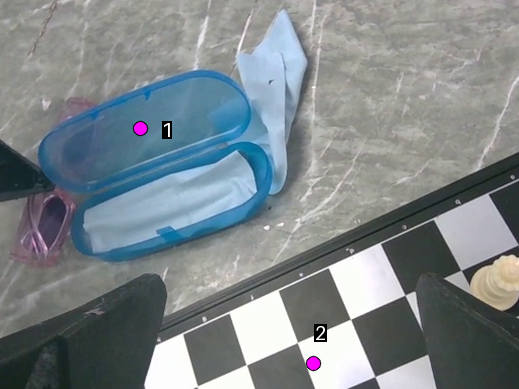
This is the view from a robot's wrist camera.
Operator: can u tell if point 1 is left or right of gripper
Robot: left
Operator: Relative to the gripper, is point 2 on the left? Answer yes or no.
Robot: no
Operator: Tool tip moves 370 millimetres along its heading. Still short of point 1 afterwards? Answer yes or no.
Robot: no
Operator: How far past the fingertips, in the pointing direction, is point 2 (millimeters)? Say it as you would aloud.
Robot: twenty-six millimetres
